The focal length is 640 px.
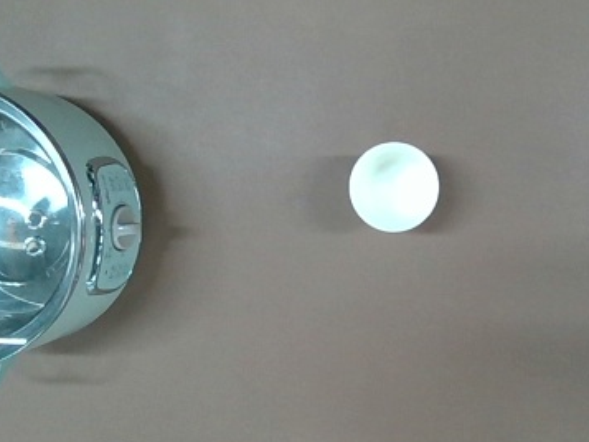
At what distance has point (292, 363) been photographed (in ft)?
2.16

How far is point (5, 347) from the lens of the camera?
0.57 metres

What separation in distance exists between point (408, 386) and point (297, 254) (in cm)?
17.5

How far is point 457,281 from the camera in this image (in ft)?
2.04

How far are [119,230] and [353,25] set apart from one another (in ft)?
0.96

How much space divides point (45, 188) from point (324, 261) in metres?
0.27

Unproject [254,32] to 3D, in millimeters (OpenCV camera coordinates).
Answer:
(-37, -185, 641)

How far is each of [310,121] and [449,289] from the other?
0.22 m

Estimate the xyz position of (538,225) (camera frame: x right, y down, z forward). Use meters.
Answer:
(0.240, 0.004, 0.607)

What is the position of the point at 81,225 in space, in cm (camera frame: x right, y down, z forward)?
(-17.2, 0.4, 54.3)

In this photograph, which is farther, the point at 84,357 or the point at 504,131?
the point at 84,357

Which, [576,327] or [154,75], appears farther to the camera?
[154,75]

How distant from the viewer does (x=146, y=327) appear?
0.68 meters

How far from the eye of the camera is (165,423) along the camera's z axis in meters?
0.69

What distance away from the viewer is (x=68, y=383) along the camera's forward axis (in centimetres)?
70.0

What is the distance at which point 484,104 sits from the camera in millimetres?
608

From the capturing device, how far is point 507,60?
601mm

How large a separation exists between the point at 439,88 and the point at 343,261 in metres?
0.19

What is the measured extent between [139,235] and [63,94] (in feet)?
0.58

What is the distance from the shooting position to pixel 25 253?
0.61m
